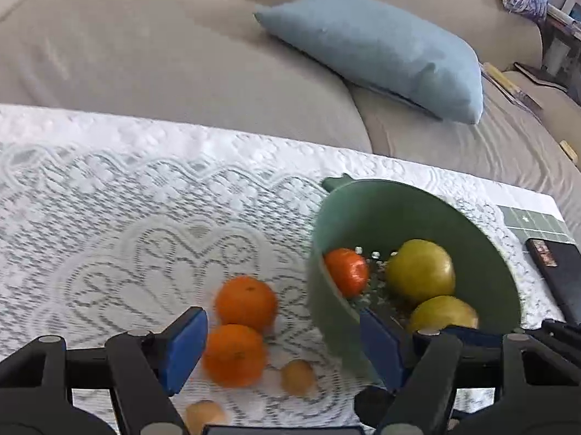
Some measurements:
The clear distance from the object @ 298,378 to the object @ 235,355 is 1.7 cm.
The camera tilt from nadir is 49 degrees.
